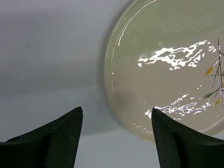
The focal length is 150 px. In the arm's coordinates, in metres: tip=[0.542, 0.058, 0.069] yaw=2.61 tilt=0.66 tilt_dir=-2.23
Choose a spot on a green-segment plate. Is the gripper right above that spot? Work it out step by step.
Green-segment plate: at (173, 73)
Going straight down, the gripper lands at: (115, 99)
Error right in the image ~ 0.074 m
Error up in the image ~ 0.032 m
Image right, in the arm's axes = (cos(yaw), sin(yaw)) = (cos(2.61), sin(2.61)) = (-0.862, 0.507)
Image up, in the arm's axes = (-sin(yaw), cos(yaw)) = (-0.507, -0.862)
Move = error right * image right + error up * image up = 0.074 * (-0.862, 0.507) + 0.032 * (-0.507, -0.862) = (-0.080, 0.010) m
New position = tip + move = (0.542, 0.058) + (-0.080, 0.010) = (0.462, 0.068) m
Length of the move = sqrt((-0.080)**2 + 0.010**2) = 0.081 m
Lined up (within 0.02 m)? 0.081 >= 0.02, so no
